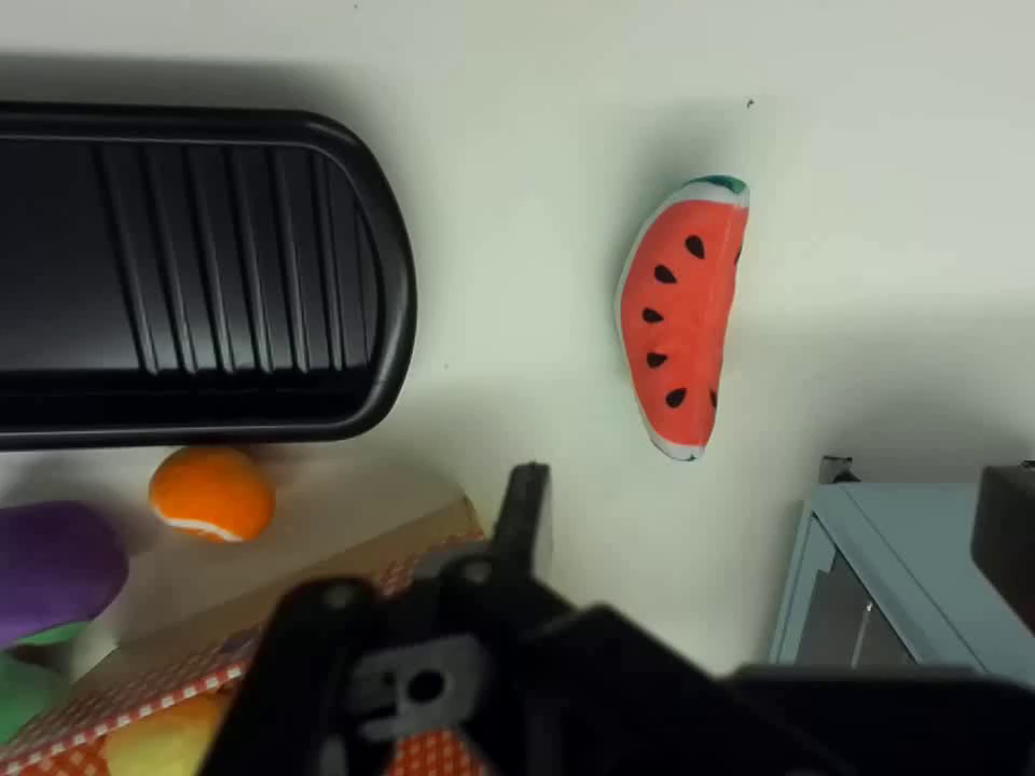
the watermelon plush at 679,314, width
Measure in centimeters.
The watermelon plush at 679,314: about 5.5 cm.
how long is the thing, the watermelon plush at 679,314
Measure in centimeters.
I'd put the watermelon plush at 679,314 at 12.9 cm.
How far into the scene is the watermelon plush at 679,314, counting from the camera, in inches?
The camera is 14.7 in from the watermelon plush at 679,314.
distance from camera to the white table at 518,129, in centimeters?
I'd say 36.8 cm.
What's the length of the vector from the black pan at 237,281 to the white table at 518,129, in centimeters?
It's about 15.0 cm.
